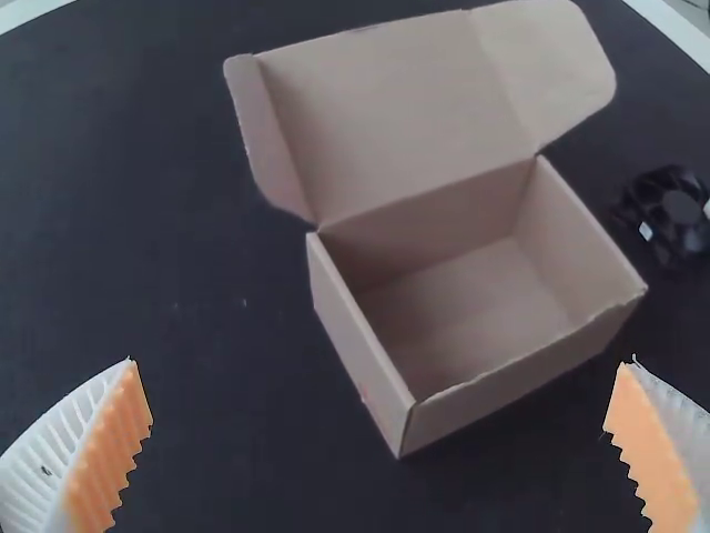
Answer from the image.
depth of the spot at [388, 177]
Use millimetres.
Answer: Roughly 373 millimeters from the viewpoint.
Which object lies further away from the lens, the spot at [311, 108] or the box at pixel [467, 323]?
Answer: the box at pixel [467, 323]
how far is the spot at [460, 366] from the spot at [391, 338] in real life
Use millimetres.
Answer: Straight line: 52 millimeters.
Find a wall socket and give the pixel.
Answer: I don't see the wall socket anywhere in the frame.
